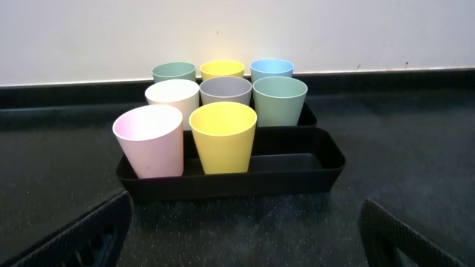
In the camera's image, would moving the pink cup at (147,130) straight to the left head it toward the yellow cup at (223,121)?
No.
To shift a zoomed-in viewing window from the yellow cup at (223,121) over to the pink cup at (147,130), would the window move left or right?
Left.
